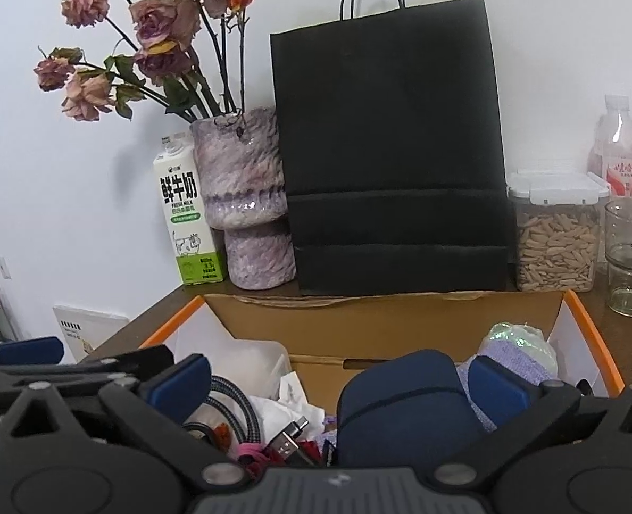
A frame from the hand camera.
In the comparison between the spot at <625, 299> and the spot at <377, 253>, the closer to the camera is the spot at <625, 299>.
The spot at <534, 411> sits 6.9 centimeters from the camera.
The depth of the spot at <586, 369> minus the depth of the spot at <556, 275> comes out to -18.3 centimeters.
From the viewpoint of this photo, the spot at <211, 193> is 50.0 centimeters away.
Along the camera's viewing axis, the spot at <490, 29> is 40.4 centimeters out.
